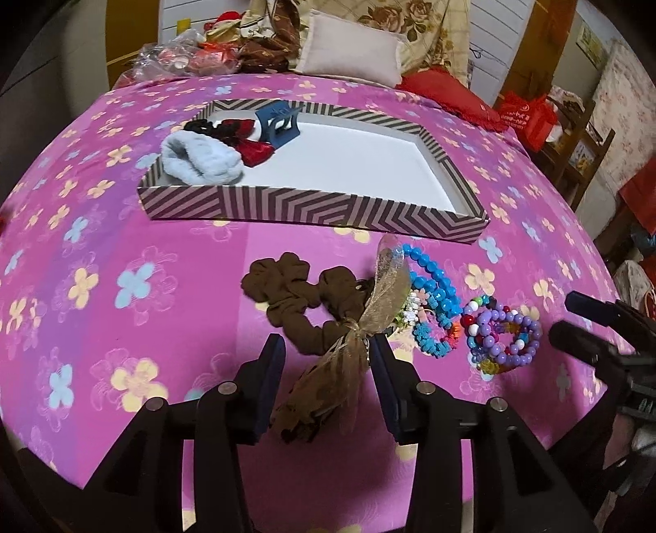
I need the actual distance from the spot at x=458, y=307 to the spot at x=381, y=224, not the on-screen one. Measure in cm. Somewhere around 9.6 centimeters.
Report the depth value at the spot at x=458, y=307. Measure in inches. Estimated at 6.9 inches.
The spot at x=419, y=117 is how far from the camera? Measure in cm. Approximately 48.3 centimeters.
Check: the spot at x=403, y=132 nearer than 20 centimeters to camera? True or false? False
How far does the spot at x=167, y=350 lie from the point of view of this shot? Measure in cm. Roughly 13.4 centimeters.
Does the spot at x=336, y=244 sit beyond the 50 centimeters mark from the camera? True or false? False
